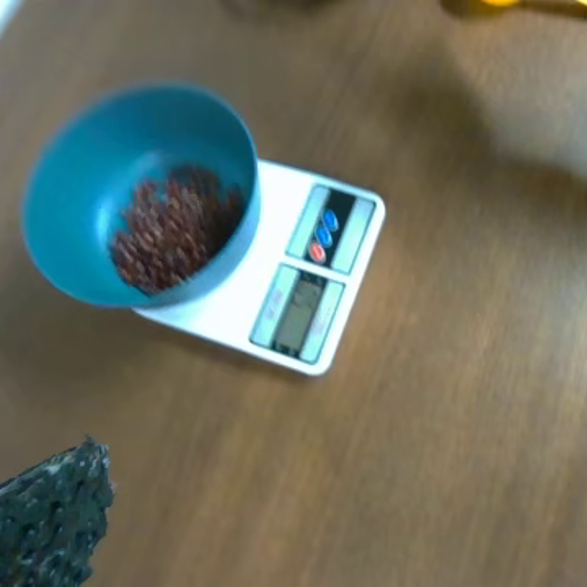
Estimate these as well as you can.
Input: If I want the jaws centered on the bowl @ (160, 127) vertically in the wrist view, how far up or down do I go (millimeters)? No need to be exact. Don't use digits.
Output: up eight millimetres
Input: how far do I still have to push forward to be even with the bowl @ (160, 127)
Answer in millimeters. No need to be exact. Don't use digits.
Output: three hundred fifty-five millimetres
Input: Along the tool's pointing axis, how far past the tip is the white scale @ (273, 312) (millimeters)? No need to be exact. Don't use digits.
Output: two hundred eighty-five millimetres
